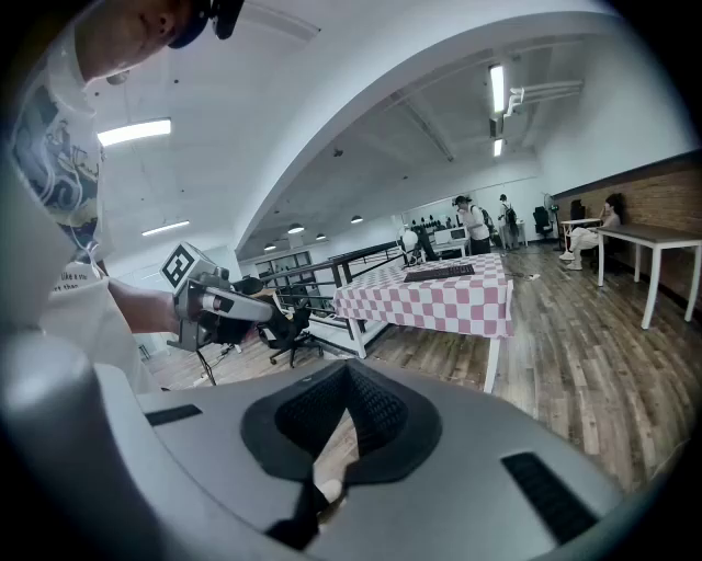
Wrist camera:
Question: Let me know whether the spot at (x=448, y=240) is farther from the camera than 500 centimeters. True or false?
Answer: False.

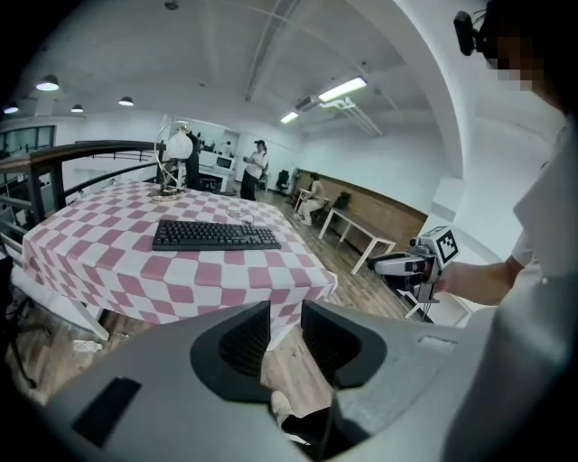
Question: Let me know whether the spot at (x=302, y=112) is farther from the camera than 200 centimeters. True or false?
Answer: True.

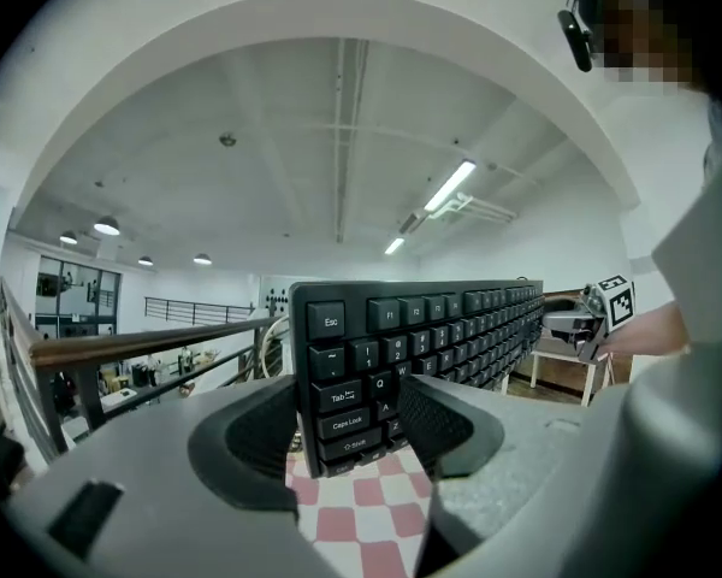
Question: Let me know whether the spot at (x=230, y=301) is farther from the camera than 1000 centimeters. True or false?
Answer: False.

